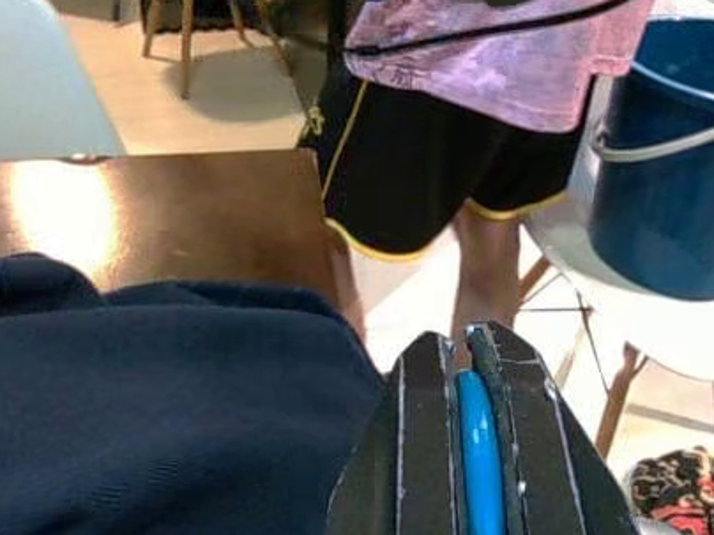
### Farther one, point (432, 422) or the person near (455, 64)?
the person near (455, 64)

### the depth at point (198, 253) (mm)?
Looks like 471 millimeters.

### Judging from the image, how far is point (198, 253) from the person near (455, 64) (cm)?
31.0 centimeters or so.

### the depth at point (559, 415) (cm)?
I'd say 8.0 centimeters.

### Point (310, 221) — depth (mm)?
The depth is 508 millimeters.

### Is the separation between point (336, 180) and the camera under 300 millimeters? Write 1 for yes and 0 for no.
0

